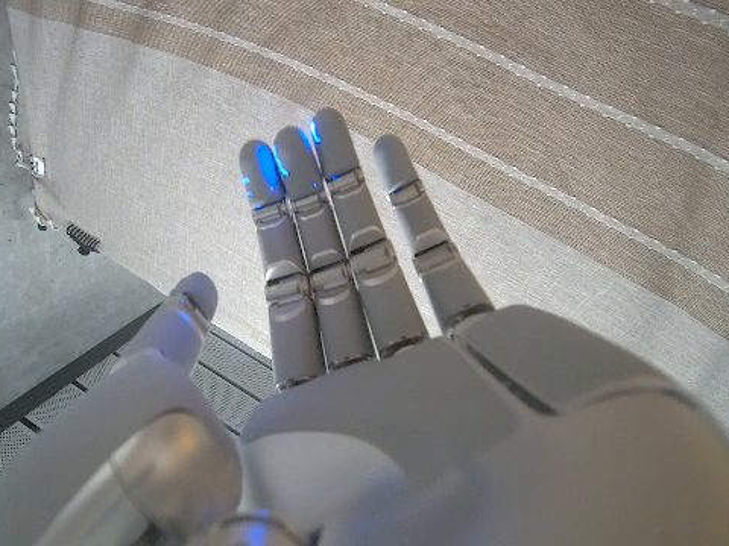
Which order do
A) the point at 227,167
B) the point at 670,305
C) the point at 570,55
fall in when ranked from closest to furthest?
the point at 570,55
the point at 670,305
the point at 227,167

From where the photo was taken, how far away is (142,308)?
5.248 ft

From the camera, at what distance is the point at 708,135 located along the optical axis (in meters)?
0.498

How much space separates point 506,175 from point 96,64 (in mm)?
851

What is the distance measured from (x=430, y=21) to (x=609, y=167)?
31.6 cm

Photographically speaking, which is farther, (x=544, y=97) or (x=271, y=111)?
(x=271, y=111)

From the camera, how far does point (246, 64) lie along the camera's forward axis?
0.597 m

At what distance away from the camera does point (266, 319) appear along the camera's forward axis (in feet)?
2.617

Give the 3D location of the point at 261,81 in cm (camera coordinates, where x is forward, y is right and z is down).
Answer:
(60.1, -18.9, -32.2)

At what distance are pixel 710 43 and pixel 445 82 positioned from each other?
290 millimetres

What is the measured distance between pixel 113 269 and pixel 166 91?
0.979m

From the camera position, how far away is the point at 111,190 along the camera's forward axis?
0.784 m

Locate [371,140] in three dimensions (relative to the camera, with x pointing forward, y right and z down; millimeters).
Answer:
(593, 7, -210)

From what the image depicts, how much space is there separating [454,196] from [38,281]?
1.318m

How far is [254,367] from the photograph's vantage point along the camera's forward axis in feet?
5.099

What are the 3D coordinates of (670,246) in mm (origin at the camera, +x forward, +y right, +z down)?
(551, 427, -34)

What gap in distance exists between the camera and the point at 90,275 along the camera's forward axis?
1191 mm

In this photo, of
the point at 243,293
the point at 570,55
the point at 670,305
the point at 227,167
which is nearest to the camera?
the point at 570,55

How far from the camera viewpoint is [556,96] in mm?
516

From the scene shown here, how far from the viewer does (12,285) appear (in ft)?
3.000

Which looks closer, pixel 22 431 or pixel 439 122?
pixel 439 122

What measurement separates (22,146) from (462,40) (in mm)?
1104

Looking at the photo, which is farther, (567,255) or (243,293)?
(243,293)
